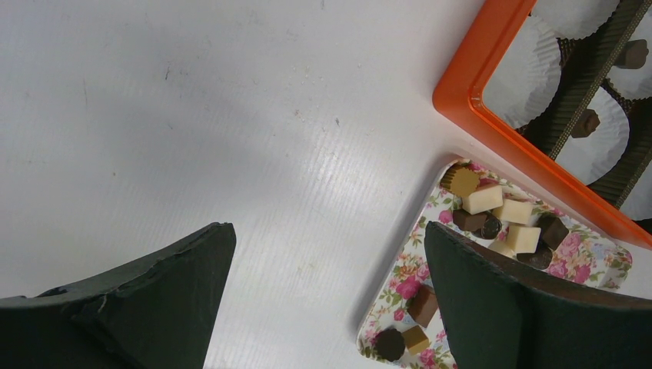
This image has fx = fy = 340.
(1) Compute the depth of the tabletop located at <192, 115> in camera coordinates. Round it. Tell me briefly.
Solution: The distance from the camera to the tabletop located at <192, 115> is 0.25 metres.
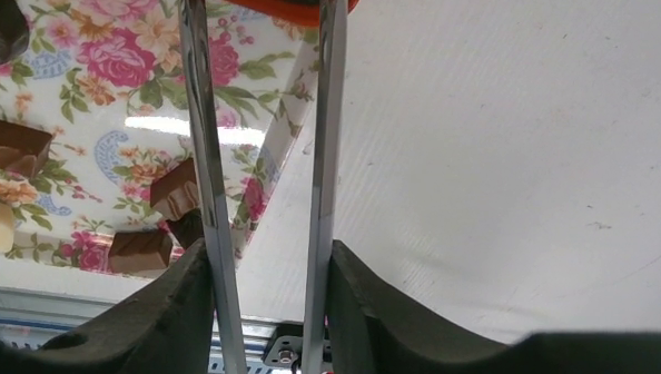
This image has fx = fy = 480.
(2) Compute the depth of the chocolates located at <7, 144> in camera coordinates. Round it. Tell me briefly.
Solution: The distance from the camera to the chocolates located at <7, 144> is 0.21 metres.
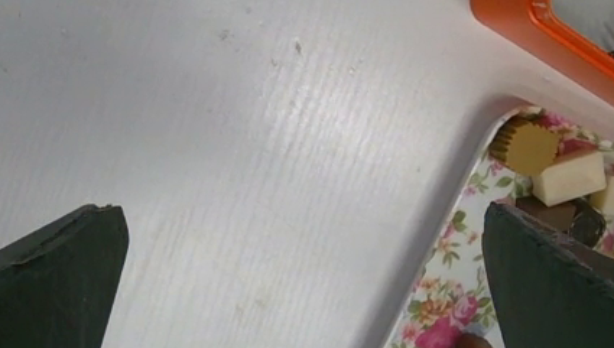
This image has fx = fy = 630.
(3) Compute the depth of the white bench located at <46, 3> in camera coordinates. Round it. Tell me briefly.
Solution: The distance from the camera to the white bench located at <46, 3> is 0.26 metres.
